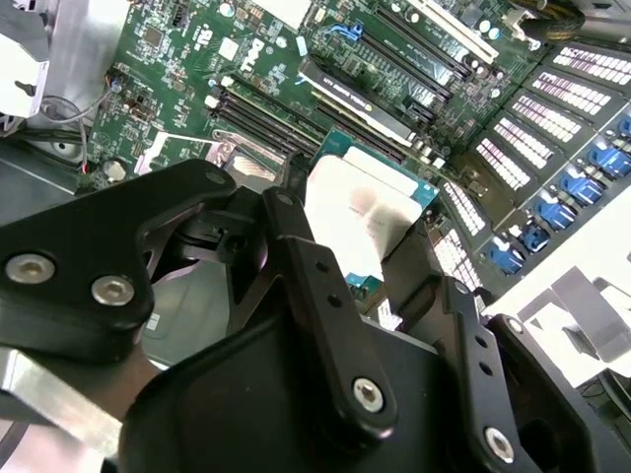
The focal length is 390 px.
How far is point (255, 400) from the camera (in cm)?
6.1
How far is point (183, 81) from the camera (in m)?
0.309
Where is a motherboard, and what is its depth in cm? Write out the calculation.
Position in the image: (215, 76)
Endpoints: (116, 93), (513, 93)
Size in the image = 513 - 116 = 397 px
Real size ≈ 32.0 cm
Distance from the camera = focal length * real size / size in the image = 390 * 32.0 / 397 = 31.4 cm
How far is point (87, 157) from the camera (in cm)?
34.6
